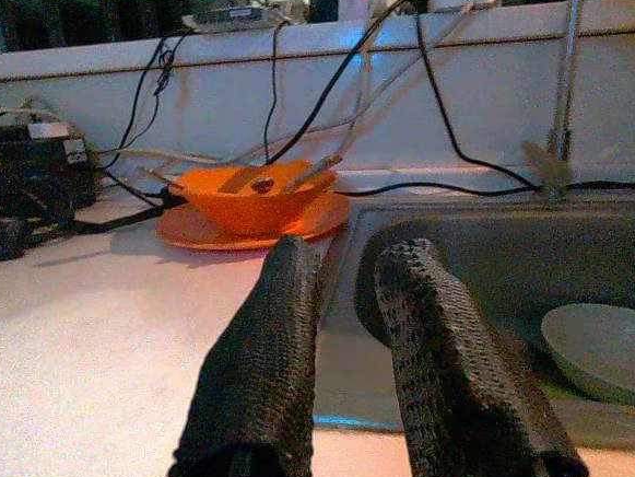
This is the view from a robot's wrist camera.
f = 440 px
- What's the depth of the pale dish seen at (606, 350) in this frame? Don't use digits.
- eighteen inches
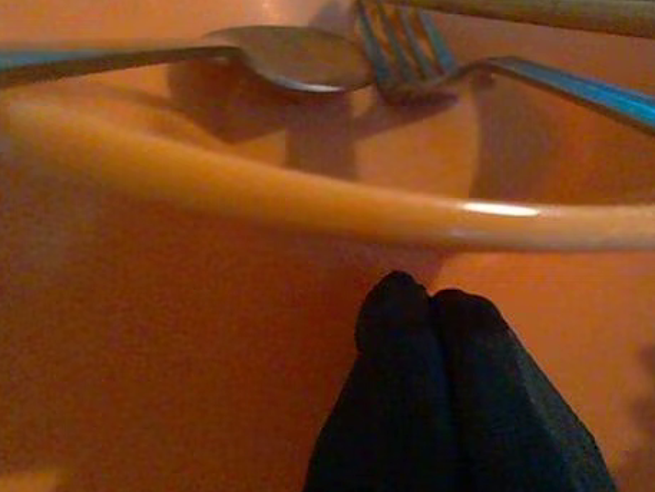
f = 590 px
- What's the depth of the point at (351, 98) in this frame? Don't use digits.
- five inches
